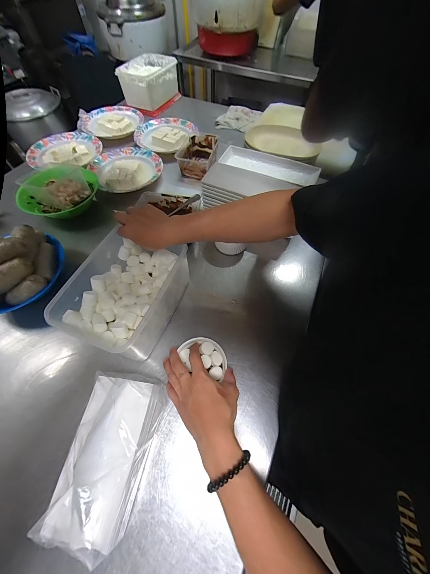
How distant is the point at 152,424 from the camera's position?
0.346 metres

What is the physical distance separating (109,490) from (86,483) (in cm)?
3.0

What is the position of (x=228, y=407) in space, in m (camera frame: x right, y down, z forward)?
(0.019, 0.170, 0.296)

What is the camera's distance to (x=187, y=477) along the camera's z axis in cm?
34.6

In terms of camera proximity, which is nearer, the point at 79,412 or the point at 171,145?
the point at 79,412

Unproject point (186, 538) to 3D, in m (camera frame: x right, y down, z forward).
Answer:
(-0.043, 0.373, 0.311)

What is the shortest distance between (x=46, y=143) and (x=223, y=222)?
36.20 inches

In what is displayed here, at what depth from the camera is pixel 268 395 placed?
40.4cm

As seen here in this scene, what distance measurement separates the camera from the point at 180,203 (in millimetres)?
595

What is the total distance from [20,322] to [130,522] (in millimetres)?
452

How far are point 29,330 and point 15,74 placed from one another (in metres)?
2.232

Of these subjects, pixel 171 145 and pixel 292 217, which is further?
pixel 171 145

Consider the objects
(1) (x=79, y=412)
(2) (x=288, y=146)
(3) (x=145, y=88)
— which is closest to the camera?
(1) (x=79, y=412)

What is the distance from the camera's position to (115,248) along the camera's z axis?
472 mm

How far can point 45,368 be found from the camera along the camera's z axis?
0.429 metres

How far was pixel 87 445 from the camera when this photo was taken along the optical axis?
0.293m

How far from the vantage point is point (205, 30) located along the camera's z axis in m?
1.414

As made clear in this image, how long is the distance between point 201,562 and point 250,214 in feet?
1.698

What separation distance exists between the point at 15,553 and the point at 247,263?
638mm

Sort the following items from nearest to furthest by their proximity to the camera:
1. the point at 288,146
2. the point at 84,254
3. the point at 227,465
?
the point at 227,465 → the point at 84,254 → the point at 288,146

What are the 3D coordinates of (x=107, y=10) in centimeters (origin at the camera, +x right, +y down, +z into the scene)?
(-79.8, -205.5, 155.6)

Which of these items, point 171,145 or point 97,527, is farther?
point 171,145

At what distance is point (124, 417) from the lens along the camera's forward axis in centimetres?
32.6
